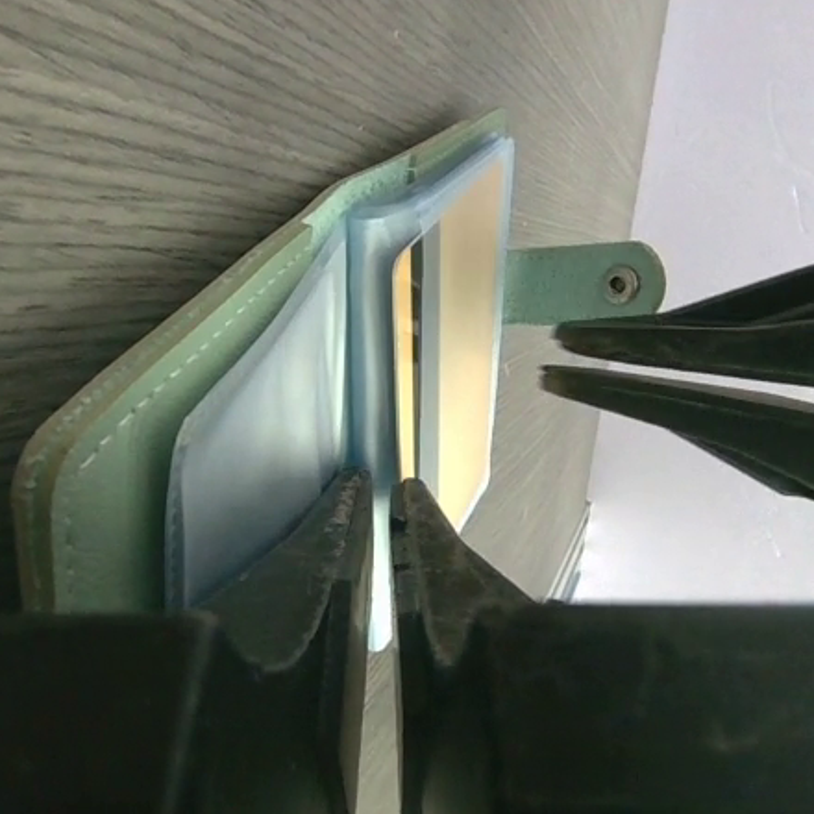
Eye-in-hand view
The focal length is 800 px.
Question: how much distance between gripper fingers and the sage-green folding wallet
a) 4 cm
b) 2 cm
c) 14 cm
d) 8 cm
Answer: d

